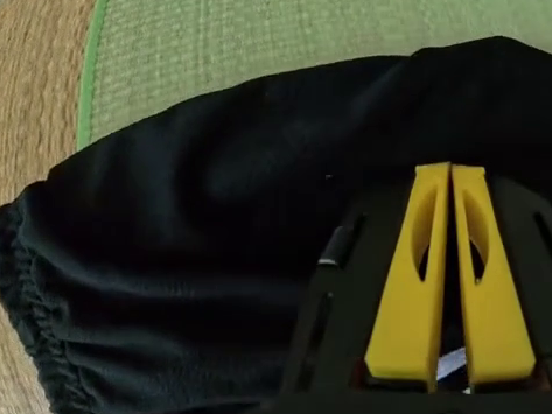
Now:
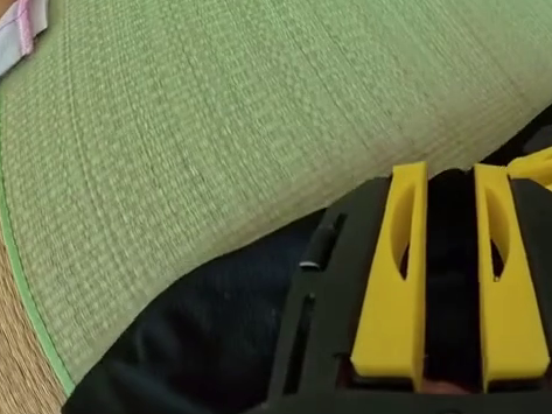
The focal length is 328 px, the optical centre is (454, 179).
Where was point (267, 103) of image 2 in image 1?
out of view
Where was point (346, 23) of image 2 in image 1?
out of view
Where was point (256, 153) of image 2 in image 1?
[366, 22]
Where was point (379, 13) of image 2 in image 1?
out of view
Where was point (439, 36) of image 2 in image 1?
out of view
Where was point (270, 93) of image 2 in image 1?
out of view
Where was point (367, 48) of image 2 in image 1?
out of view
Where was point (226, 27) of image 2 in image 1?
out of view
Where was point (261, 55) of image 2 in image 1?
out of view
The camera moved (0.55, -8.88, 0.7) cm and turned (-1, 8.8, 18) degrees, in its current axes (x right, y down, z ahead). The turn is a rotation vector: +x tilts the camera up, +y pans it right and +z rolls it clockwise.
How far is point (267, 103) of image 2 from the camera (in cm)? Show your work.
In image 1: out of view, so can't triangulate
Estimated depth ≈ 26.7 cm
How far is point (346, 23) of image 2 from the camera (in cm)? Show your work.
In image 1: out of view, so can't triangulate
Estimated depth ≈ 33.3 cm
